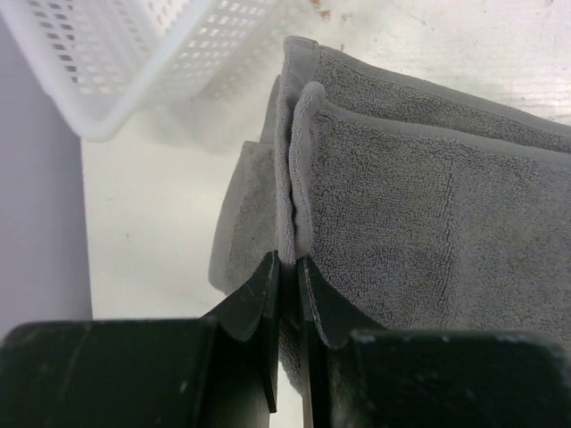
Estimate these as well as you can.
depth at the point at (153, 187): 37.1 centimetres
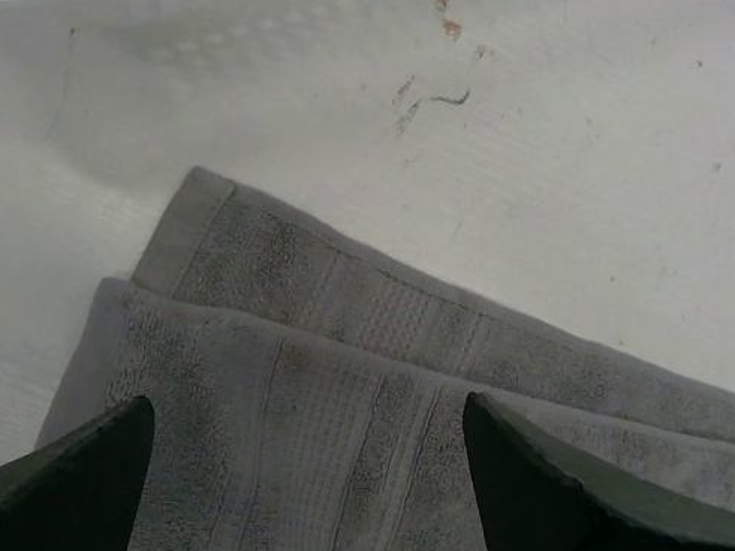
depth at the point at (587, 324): 25.1 centimetres
